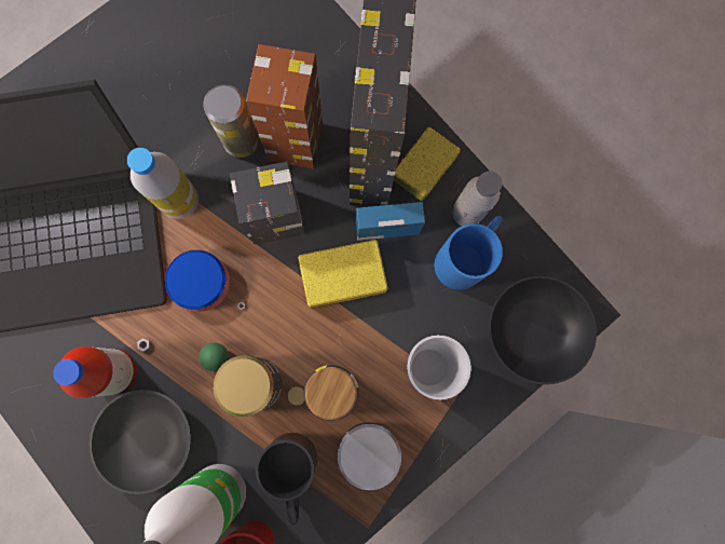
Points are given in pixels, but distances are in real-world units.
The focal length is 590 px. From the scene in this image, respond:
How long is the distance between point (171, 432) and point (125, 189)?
355mm

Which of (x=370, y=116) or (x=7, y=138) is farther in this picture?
(x=7, y=138)

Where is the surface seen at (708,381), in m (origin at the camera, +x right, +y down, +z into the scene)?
(0.875, 0.277, 1.518)

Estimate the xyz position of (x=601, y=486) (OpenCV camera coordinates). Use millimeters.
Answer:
(413, 370, 1033)

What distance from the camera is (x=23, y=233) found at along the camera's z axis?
84.4 cm

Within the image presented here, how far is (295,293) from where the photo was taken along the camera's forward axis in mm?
852

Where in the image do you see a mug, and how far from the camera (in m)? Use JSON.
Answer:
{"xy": [287, 470], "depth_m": 0.808}

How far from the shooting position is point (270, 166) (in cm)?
75.3

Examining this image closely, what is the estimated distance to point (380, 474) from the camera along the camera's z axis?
78.0cm

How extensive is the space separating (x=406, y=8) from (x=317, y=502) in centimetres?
62.8

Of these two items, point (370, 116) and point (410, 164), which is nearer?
point (370, 116)

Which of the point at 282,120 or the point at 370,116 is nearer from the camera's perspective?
the point at 370,116

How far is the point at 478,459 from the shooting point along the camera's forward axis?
1.472m

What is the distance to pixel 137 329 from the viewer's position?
838 mm

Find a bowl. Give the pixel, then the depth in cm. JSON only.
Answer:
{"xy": [543, 330], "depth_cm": 84.9}

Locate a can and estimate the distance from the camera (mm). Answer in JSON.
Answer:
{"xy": [196, 281], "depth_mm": 816}

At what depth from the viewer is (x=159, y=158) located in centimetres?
73.6

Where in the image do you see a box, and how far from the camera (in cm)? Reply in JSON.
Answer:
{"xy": [267, 203], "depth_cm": 74.5}

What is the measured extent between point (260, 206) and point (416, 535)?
103.5cm

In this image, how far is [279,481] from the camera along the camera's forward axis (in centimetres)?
80.3

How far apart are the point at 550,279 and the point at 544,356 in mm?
112
